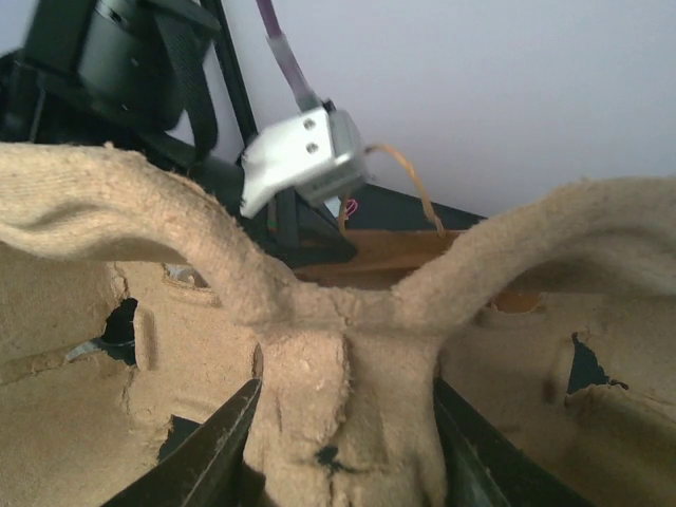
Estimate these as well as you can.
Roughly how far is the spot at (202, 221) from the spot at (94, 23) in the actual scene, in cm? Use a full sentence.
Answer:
The distance separating the spot at (202, 221) and the spot at (94, 23) is roughly 17.0 cm.
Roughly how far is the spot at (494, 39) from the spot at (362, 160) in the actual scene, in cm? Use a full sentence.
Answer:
The distance separating the spot at (494, 39) and the spot at (362, 160) is roughly 44.4 cm.
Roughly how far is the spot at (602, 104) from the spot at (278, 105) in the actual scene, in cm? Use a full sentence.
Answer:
The distance separating the spot at (602, 104) and the spot at (278, 105) is roughly 59.4 cm.
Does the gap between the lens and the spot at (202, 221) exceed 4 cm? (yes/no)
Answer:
yes
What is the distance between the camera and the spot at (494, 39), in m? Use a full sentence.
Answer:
Looking through the camera, the spot at (494, 39) is about 0.546 m away.
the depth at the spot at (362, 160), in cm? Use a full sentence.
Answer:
The spot at (362, 160) sits 22.6 cm from the camera.
